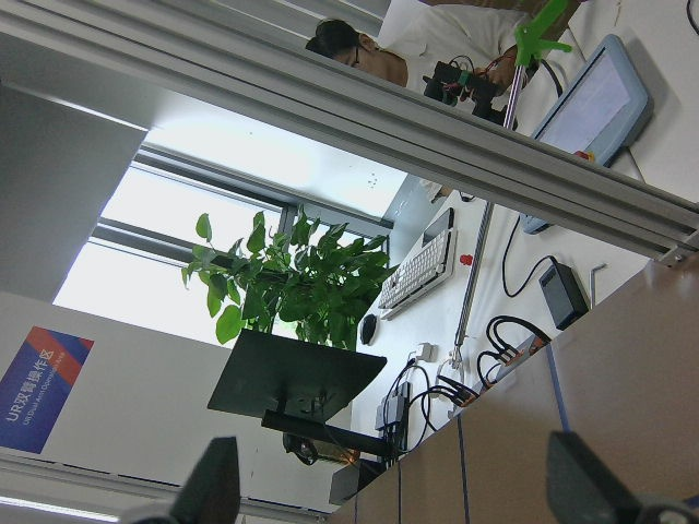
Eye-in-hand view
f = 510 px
pixel [617, 397] depth from viewpoint = 1.8 feet
pixel [435, 485] depth (from camera) = 2.8 feet
farther item, pixel [476, 74] vs pixel [132, 442] = pixel [132, 442]
sensor-to-pixel [426, 329] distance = 4.2 feet
depth to pixel [249, 311] = 9.9 feet
